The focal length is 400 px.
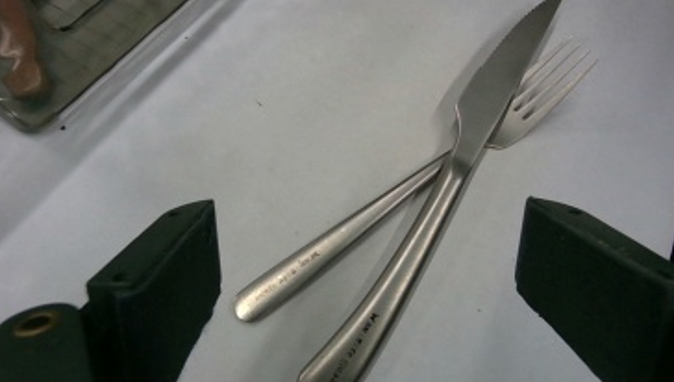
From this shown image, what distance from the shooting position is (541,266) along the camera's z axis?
87 mm

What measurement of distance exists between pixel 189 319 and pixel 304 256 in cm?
8.4

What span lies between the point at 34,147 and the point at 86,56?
46mm

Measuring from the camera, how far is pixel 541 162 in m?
0.191

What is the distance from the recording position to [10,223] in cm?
16.1

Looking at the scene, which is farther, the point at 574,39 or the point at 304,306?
the point at 574,39

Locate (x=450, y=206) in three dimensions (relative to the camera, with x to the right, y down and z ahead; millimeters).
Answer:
(49, 7, 172)

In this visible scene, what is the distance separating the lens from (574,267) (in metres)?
0.078

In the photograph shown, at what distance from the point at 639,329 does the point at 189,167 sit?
16.3 cm

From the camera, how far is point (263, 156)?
18.1 cm

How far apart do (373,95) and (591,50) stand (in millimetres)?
130

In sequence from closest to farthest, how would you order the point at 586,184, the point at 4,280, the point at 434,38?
1. the point at 4,280
2. the point at 586,184
3. the point at 434,38

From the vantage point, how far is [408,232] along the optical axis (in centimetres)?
17.0

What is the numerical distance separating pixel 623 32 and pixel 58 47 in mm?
289

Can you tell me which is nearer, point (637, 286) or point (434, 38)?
point (637, 286)

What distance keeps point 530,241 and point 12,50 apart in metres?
0.183

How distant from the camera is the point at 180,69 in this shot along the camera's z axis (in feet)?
0.648

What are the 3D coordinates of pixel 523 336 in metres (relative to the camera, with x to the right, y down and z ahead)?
(0.073, 0.057, 0.157)

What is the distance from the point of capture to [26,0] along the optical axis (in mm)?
142

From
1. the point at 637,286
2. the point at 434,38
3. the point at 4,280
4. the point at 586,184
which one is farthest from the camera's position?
the point at 434,38

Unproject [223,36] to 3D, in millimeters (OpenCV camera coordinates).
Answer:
(-59, -80, 208)

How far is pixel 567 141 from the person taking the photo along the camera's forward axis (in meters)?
0.197

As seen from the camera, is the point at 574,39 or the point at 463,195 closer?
the point at 463,195
